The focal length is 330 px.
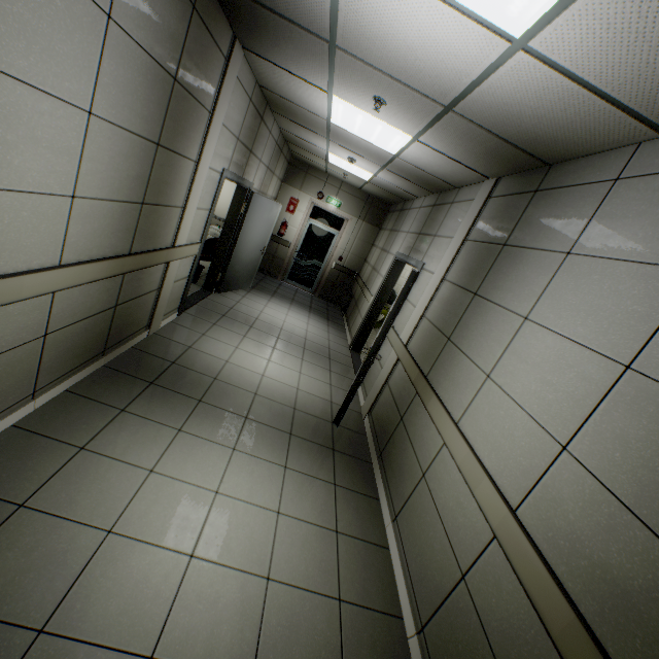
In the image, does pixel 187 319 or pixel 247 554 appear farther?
pixel 187 319

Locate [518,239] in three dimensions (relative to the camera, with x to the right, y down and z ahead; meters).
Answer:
(1.59, -0.76, 2.77)

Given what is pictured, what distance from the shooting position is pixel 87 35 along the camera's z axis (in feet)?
5.47

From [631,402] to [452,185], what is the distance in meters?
3.99

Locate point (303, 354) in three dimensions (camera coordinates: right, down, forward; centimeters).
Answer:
(-45, 43, 561)

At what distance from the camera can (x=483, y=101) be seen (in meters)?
2.28

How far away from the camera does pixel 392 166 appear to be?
16.7 ft

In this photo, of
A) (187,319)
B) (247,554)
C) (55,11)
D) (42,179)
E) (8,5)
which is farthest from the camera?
(187,319)

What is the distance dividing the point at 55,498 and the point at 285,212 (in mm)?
8622

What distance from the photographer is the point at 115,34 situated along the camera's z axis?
1831mm

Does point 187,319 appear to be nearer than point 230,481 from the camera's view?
No

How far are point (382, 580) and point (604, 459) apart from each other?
179 centimetres

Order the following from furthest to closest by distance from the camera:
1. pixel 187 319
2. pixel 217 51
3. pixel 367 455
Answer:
1. pixel 187 319
2. pixel 367 455
3. pixel 217 51

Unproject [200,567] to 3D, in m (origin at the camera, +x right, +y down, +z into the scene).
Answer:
(-0.78, 1.44, 1.98)

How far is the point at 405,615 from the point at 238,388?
2.59m

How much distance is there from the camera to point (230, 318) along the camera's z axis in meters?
5.67

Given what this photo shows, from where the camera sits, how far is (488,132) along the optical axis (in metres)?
2.69

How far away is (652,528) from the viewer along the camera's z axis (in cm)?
122

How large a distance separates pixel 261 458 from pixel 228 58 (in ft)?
12.5

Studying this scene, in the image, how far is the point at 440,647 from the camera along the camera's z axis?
189 centimetres

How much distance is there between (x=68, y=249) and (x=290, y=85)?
9.84 ft

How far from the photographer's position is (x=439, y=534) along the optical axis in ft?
7.42
